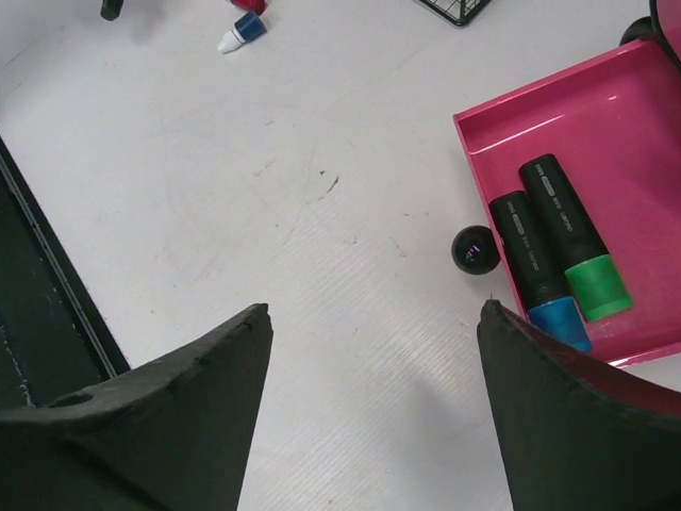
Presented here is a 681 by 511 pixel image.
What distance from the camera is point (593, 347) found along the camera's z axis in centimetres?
24.4

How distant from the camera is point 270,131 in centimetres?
43.4

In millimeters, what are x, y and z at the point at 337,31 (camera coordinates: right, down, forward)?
(-2, -216, 446)

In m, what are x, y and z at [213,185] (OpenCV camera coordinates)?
(-0.116, -0.064, 0.434)

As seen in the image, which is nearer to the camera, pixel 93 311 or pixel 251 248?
pixel 251 248

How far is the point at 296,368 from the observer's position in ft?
1.19

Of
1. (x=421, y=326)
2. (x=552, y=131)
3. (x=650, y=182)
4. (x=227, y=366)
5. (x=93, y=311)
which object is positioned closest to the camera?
(x=227, y=366)

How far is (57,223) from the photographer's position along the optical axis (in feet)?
1.55

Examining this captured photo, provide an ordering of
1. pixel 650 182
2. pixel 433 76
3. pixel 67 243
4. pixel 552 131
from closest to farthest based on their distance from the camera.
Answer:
pixel 650 182
pixel 552 131
pixel 433 76
pixel 67 243

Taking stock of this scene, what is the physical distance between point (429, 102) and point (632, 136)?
175mm

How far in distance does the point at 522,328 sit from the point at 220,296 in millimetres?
323

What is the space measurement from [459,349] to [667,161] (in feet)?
0.59

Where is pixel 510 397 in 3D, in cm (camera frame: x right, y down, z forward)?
(4.3, 3.6, 11.1)

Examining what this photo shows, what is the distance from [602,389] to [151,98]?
1.671ft

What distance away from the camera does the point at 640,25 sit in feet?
0.81

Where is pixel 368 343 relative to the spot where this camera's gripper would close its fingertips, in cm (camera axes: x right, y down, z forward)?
(1.1, 4.8, 20.3)

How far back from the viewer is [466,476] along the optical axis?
30.6 centimetres

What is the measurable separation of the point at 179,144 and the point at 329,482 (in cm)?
33.5

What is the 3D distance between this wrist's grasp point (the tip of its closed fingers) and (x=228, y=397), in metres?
0.06

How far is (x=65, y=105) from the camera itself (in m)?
0.52

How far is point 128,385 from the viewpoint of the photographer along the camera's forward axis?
85 mm

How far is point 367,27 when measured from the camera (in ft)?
1.43

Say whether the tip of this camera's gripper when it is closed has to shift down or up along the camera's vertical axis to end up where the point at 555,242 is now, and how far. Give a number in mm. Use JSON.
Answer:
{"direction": "up", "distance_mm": 27}

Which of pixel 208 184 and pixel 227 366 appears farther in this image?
pixel 208 184

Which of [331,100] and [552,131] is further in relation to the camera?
[331,100]

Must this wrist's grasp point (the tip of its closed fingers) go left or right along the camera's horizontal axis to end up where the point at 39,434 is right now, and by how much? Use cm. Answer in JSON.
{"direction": "left", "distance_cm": 4.3}

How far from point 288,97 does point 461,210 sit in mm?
199
